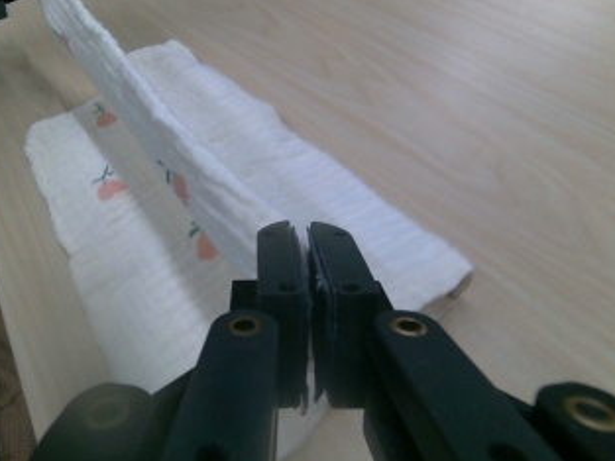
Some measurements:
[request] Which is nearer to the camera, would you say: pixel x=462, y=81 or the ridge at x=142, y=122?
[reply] ridge at x=142, y=122
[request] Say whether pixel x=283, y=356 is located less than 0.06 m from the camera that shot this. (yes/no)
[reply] No
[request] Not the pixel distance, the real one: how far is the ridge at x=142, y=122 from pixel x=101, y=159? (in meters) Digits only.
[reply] 0.077
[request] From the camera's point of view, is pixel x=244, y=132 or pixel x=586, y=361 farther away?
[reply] pixel x=244, y=132
